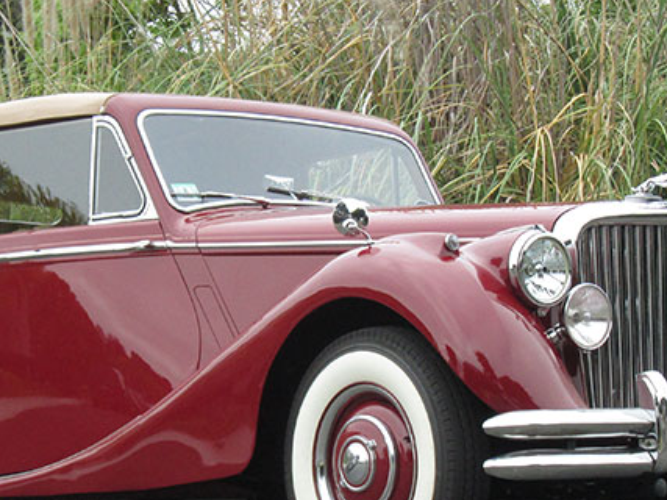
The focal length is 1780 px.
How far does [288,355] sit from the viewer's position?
537 cm

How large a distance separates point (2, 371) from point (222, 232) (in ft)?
3.37

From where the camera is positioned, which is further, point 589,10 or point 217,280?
point 589,10

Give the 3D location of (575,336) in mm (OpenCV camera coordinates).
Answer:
(663, 237, 4870)

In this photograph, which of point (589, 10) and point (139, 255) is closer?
point (139, 255)

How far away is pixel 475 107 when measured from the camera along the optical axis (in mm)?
7337

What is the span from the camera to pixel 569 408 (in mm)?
4695

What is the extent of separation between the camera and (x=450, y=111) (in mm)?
7405

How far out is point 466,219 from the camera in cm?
536

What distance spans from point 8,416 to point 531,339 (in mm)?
2157

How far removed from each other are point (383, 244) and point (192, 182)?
3.94 ft

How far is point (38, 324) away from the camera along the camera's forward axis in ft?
19.8

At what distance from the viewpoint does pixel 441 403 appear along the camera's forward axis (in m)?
4.74

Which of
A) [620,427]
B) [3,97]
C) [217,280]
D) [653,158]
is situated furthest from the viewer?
[3,97]

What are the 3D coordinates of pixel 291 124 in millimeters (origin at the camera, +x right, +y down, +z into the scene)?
(-153, -456, 6446)

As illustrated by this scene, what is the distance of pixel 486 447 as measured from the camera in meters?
4.80

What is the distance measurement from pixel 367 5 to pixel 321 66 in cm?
36

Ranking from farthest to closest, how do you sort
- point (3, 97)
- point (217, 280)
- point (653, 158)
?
point (3, 97) > point (653, 158) > point (217, 280)

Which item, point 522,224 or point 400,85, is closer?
point 522,224

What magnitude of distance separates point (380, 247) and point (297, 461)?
2.17ft

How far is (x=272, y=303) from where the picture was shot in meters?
5.50

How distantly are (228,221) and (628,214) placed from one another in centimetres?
135

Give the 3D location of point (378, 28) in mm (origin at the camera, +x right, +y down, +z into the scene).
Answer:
(195, -953, 7674)
